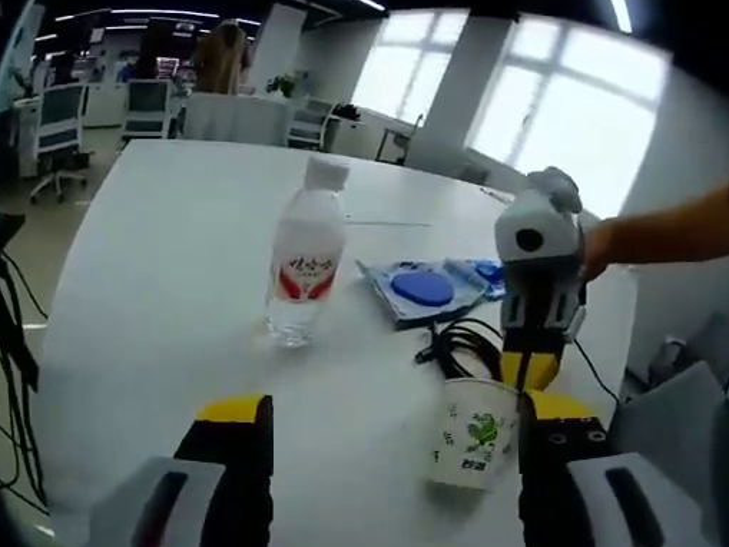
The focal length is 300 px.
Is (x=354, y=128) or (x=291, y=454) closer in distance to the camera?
(x=291, y=454)

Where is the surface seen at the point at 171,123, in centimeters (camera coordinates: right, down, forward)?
(-174.0, -127.2, 200.5)

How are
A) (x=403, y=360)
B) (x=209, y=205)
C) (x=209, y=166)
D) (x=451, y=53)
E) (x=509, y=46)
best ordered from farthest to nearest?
(x=451, y=53), (x=509, y=46), (x=209, y=166), (x=209, y=205), (x=403, y=360)

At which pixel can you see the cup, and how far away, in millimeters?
(476,433), 176 millimeters

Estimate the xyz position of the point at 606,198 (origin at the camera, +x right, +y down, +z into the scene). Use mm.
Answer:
(1984, -620, 1842)

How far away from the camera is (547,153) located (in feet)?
7.269

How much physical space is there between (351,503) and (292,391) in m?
0.108

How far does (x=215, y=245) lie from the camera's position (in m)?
0.385

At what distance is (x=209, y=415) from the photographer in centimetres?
7.9

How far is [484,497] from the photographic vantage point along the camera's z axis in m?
0.187

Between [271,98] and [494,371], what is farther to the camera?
[271,98]

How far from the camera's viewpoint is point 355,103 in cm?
420.6

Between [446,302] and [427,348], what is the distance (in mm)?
114

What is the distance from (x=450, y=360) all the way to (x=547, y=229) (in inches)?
6.72

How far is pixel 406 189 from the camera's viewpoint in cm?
98.5

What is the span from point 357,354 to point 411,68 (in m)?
4.142

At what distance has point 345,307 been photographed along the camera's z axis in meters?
0.365

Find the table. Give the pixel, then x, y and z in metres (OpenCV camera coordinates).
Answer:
(188, 255), at (-0.232, -0.022, 0.347)

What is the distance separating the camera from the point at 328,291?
26.5cm
